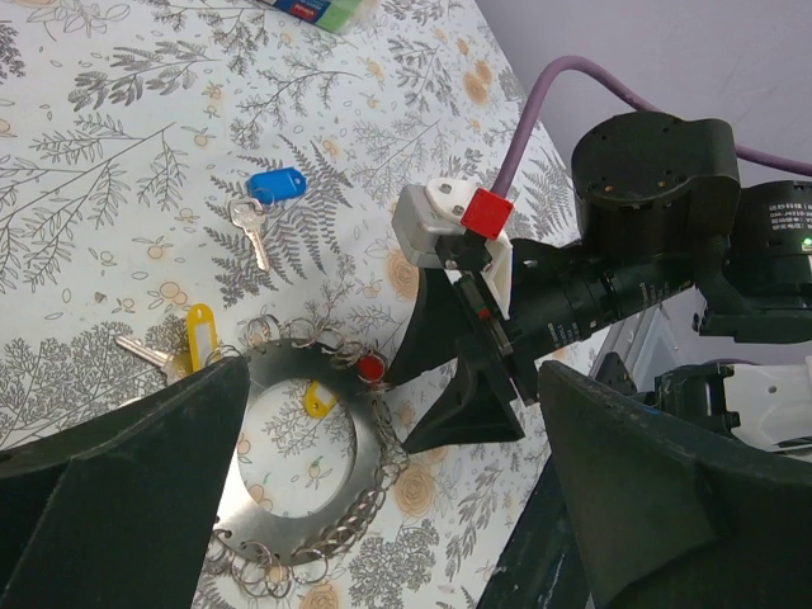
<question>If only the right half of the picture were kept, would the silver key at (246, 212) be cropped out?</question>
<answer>yes</answer>
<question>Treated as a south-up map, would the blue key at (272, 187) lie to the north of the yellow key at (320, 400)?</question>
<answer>no</answer>
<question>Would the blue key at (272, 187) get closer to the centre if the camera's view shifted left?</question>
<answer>yes</answer>
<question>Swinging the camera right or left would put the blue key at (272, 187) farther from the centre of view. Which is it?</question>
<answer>right</answer>
